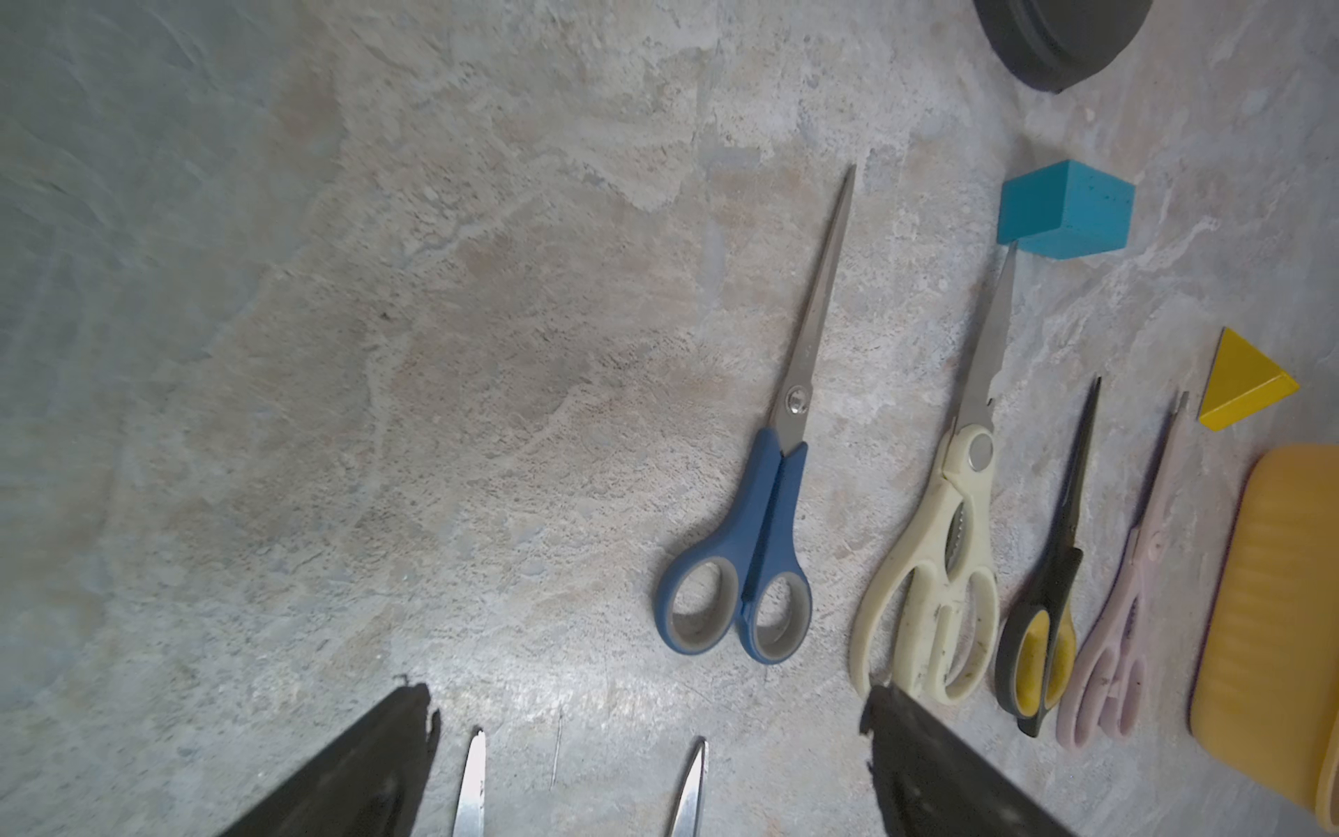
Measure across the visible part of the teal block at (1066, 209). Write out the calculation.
Real size ~ 5.4 cm
Endpoints: (1001, 203), (1131, 216)
Size in pixels = sqrt((1131 - 1001)**2 + (216 - 203)**2) = 131 px
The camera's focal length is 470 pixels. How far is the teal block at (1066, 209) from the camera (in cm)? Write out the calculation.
Distance from the camera = focal length * real size / size in pixels = 470 * 5.4 / 131 = 19.4 cm
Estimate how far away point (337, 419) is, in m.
0.119
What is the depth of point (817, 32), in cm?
15.9
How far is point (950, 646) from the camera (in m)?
0.209
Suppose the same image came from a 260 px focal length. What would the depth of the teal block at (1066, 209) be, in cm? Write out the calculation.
Distance from the camera = focal length * real size / size in pixels = 260 * 5.4 / 131 = 10.7 cm
